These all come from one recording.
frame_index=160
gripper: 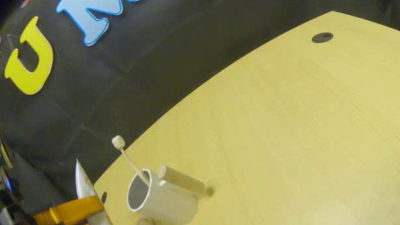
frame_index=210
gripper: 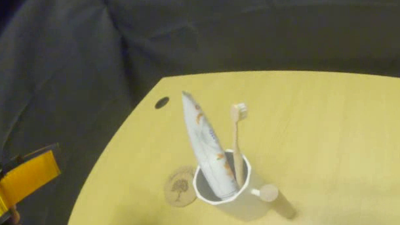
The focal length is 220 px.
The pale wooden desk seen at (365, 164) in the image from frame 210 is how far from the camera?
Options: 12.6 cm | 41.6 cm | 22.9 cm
22.9 cm
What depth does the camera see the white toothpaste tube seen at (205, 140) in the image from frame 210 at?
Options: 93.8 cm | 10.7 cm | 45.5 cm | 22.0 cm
22.0 cm
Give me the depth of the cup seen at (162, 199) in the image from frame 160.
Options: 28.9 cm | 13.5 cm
28.9 cm
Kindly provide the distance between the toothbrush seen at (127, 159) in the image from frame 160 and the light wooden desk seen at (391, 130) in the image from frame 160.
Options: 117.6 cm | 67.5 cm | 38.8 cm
38.8 cm
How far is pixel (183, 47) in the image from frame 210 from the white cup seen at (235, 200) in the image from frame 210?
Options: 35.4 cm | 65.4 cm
65.4 cm
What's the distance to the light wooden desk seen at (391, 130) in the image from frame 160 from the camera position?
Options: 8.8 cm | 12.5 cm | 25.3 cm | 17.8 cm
17.8 cm
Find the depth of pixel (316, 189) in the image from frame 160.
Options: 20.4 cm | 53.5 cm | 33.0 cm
20.4 cm
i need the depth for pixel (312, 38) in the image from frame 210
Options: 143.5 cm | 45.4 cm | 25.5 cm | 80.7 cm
45.4 cm
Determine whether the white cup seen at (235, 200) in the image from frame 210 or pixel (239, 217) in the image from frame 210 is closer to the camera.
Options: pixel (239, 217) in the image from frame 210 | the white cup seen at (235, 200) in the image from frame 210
the white cup seen at (235, 200) in the image from frame 210
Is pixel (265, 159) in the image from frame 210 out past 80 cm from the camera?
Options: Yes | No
No
